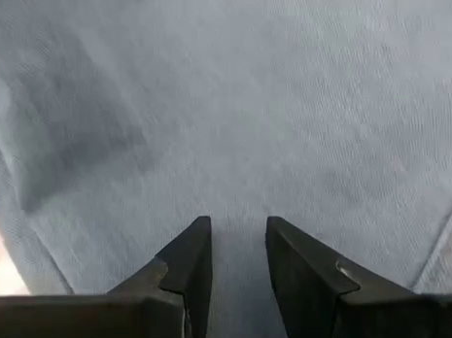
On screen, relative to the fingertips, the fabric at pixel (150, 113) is higher.
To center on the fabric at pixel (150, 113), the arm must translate left.
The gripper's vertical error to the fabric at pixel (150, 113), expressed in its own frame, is 1.4 inches up.
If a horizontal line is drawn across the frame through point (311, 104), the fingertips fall below it.
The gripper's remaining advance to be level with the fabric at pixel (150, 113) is 1.6 inches.
